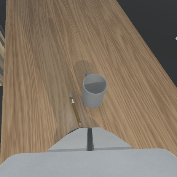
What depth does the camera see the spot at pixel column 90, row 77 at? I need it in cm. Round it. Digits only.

44

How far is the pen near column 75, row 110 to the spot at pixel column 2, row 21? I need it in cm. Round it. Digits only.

211

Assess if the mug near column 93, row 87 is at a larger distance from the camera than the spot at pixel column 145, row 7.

no

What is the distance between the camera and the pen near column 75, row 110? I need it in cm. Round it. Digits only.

47

